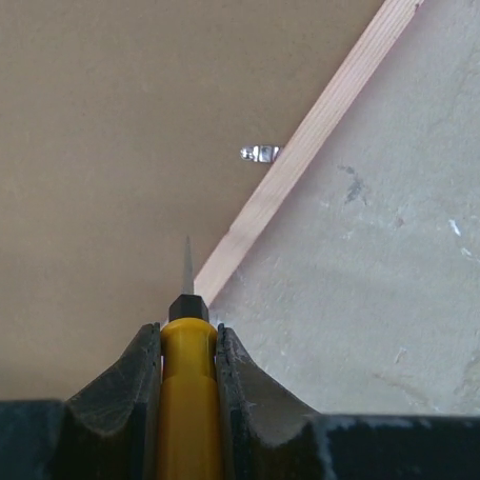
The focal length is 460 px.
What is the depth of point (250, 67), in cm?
23.2
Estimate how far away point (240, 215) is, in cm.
24.4
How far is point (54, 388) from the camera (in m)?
0.276
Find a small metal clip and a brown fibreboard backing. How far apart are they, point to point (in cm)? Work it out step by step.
Small metal clip: at (255, 153), depth ≈ 23.8 cm
Brown fibreboard backing: at (3, 139), depth ≈ 25.6 cm
Offset across the image ≈ 14.0 cm
Depth offset = 25.6 − 23.8 = 1.8 cm
Total distance = √(offset across the image² + depth offset²) = √(14.0² + 1.8²) = 14.1 cm
